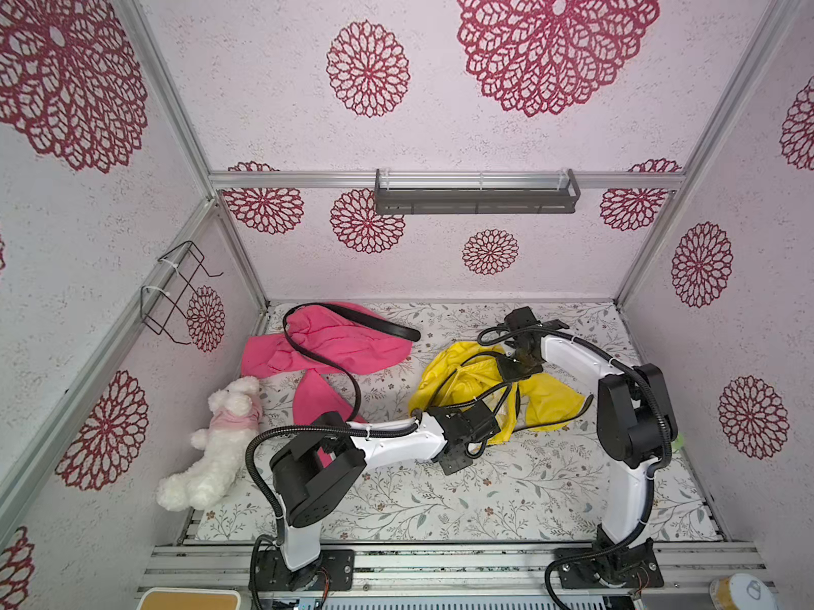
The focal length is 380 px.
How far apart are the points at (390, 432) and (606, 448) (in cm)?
33.0
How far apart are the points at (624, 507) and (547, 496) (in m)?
0.27
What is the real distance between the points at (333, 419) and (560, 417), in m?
0.65
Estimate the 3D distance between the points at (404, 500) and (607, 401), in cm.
50.9
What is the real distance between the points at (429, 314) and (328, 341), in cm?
33.1
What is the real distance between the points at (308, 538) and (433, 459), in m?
0.23
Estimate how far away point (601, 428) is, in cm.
57.8
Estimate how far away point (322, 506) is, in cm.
47.9
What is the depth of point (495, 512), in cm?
82.7
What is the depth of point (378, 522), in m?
0.82
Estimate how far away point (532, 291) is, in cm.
125.6
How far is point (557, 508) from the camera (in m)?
0.83
